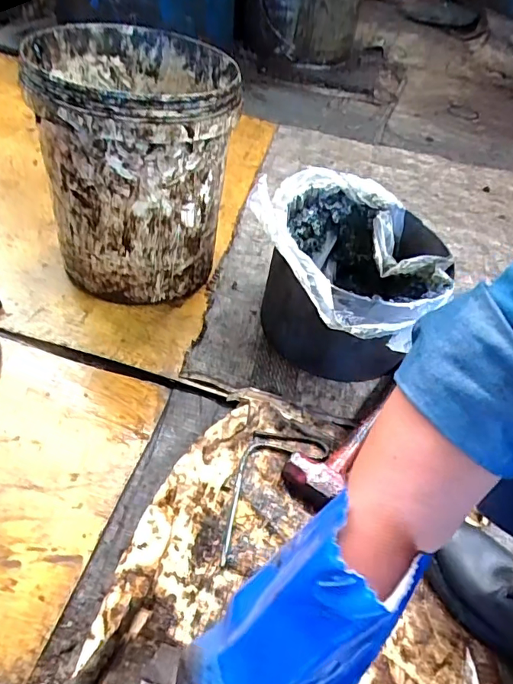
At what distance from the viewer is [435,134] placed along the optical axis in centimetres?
120.8

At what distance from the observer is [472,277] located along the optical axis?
0.932 m

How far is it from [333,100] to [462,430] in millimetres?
1199

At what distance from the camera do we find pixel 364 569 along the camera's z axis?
0.269m

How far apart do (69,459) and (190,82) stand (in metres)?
0.633

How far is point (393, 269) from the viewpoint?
29.99 inches

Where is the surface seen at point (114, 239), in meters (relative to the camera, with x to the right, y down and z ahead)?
(-0.213, -0.154, 0.733)

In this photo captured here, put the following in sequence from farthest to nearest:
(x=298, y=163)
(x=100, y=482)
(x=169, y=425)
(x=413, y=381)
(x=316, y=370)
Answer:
(x=298, y=163) → (x=316, y=370) → (x=169, y=425) → (x=100, y=482) → (x=413, y=381)

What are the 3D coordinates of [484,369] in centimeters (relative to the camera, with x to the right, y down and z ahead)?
(12.3, 1.5, 26.3)

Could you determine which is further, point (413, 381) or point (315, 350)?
point (315, 350)

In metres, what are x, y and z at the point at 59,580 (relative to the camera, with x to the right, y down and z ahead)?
(-0.214, 0.260, 0.532)

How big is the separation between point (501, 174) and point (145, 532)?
1127 millimetres

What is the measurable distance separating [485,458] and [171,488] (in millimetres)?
408

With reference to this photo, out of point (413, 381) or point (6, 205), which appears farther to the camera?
point (6, 205)

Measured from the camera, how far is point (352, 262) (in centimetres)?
83.3

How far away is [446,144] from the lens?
118.7 cm

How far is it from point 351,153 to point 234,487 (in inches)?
33.14

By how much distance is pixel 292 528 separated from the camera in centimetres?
58.9

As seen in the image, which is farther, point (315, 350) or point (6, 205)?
point (6, 205)

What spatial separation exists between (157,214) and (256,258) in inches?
10.02

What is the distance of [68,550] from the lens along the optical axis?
1.821ft

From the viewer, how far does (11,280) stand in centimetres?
83.9

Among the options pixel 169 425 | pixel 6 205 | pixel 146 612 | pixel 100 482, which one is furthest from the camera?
pixel 6 205
